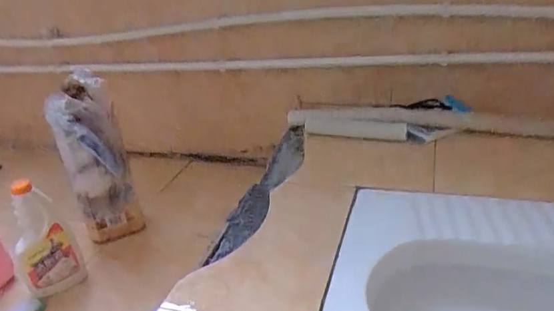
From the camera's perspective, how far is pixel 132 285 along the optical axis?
99.0 cm

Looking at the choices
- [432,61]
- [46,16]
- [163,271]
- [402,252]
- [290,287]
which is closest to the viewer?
[290,287]

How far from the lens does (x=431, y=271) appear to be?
639 mm

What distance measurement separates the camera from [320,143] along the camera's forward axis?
913 millimetres

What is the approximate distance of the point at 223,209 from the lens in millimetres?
1120

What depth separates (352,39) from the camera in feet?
2.910

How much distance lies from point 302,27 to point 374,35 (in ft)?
0.455

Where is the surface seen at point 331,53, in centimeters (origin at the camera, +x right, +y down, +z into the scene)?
(11.4, -21.3, 94.9)

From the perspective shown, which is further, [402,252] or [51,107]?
[51,107]

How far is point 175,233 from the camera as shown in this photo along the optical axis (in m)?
1.075

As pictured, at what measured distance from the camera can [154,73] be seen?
121.9 cm

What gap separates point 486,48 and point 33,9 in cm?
107.4

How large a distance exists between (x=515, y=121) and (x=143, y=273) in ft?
2.679

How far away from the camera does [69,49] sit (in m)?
1.263

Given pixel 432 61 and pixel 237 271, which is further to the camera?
pixel 432 61

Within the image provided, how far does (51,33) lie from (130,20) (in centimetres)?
30.1

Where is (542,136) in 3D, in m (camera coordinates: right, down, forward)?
(0.464, -0.033, 0.791)

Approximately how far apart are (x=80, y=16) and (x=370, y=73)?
0.697 m

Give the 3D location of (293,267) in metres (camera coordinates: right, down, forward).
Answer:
(0.022, 0.148, 0.600)

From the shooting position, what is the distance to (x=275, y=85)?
1.081 m

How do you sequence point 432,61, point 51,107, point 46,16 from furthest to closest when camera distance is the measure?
point 46,16
point 432,61
point 51,107

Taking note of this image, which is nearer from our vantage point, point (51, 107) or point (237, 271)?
point (237, 271)

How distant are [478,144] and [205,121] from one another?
2.312 feet
